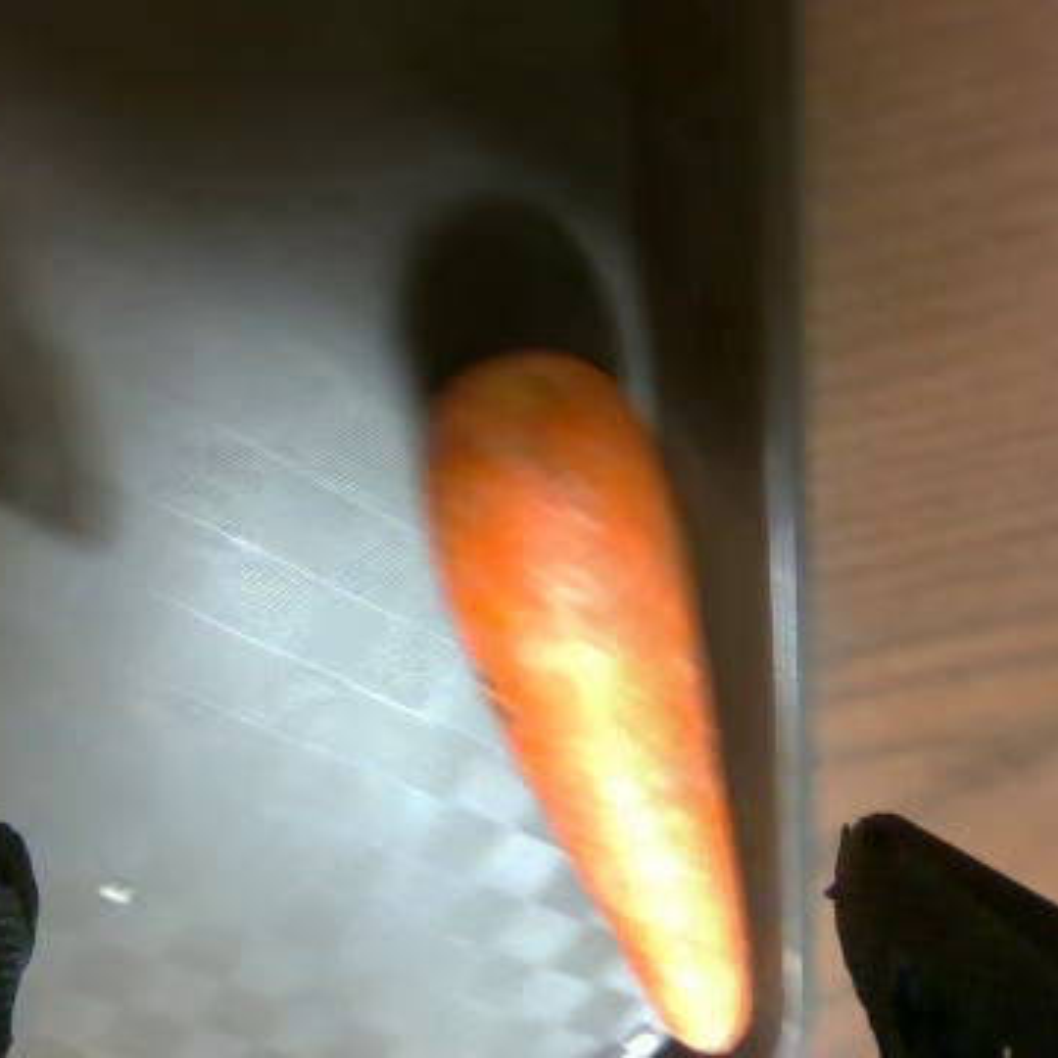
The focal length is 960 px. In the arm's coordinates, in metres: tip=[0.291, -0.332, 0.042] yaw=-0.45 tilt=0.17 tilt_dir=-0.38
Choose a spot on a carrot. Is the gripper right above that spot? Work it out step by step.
Carrot: pixel (551, 498)
Going straight down, the gripper lands at: (378, 632)
Offset right in the picture ~ 0.016 m
Offset up in the picture ~ 0.032 m
Picture right, in the arm's axes = (cos(yaw), sin(yaw)) = (cos(-0.45), sin(-0.45)) = (0.900, -0.435)
Picture up, in the arm's axes = (-sin(yaw), cos(yaw)) = (0.435, 0.900)
Move = offset right * picture right + offset up * picture up = 0.016 * (0.900, -0.435) + 0.032 * (0.435, 0.900) = (0.028, 0.022) m
Goal = tip + move = (0.291, -0.332) + (0.028, 0.022) = (0.319, -0.310) m
Distance to move = sqrt(0.028**2 + 0.022**2) = 0.036 m
Lined up (within 0.02 m)? 0.036 >= 0.02, so no
